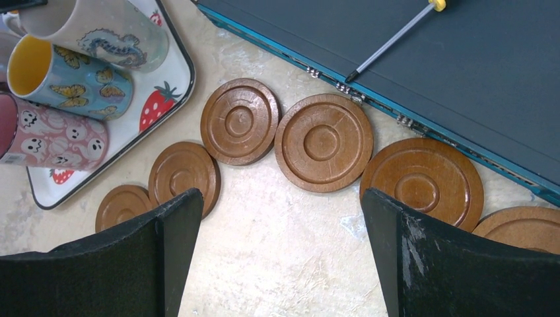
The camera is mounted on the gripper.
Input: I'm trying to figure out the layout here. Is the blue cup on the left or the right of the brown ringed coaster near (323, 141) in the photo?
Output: left
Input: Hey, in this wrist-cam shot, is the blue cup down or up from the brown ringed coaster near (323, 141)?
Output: up
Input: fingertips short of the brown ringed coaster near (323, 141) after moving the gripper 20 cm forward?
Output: no
